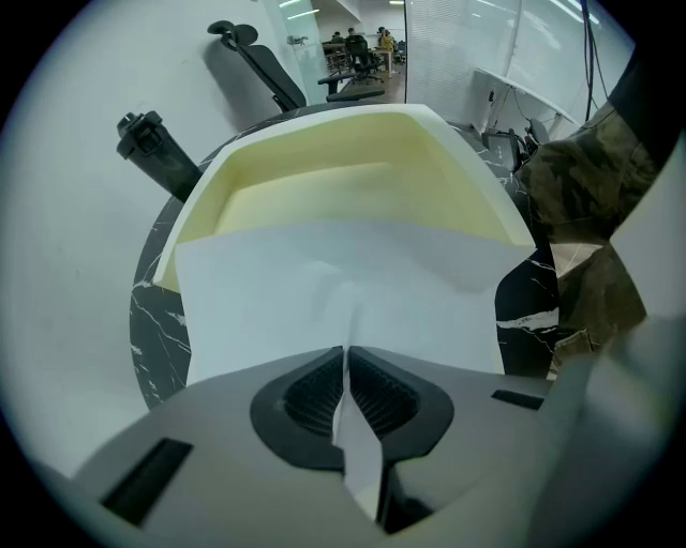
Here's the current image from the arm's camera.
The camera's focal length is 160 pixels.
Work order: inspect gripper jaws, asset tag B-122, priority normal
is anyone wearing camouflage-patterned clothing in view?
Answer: yes, on the right
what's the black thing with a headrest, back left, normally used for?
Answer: sitting on
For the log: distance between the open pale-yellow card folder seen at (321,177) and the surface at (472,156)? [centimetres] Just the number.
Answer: 17.5
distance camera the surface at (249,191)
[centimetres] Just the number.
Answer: 21.4
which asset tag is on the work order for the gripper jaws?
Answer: The work order lists asset tag B-122.
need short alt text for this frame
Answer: Gripper holding a white sheet over a marble-look table
